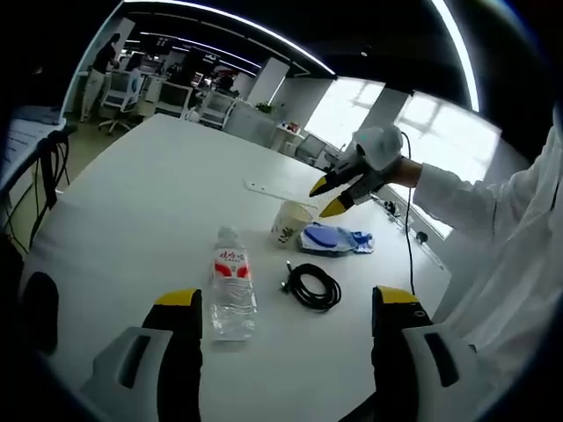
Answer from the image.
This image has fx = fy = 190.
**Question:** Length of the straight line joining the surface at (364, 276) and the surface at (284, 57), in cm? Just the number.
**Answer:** 592.1

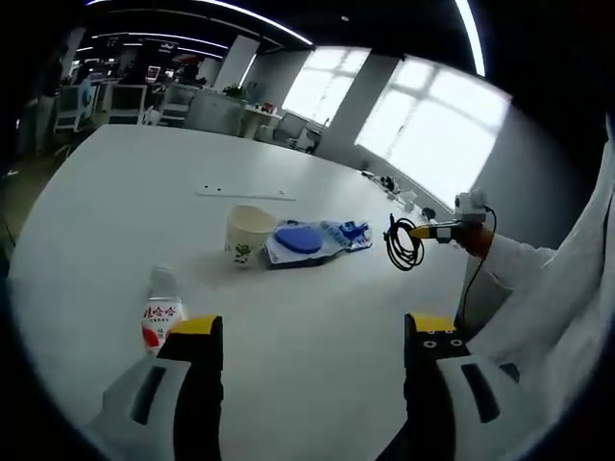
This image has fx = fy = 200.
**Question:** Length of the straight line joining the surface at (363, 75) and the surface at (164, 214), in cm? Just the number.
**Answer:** 345.3

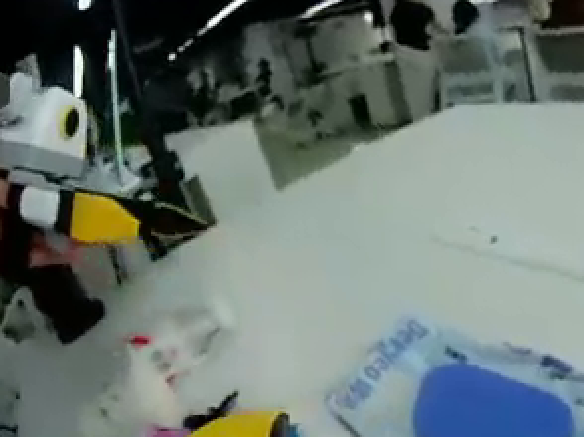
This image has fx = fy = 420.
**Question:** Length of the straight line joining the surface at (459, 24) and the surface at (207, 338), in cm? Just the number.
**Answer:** 291.7

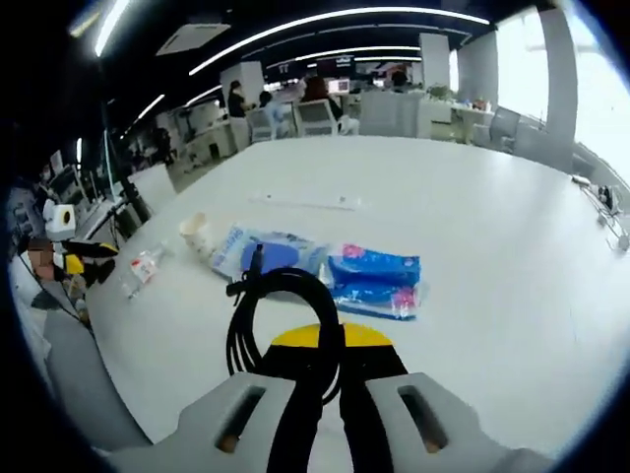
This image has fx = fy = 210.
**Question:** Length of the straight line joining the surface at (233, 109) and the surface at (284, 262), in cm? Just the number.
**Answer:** 363.4

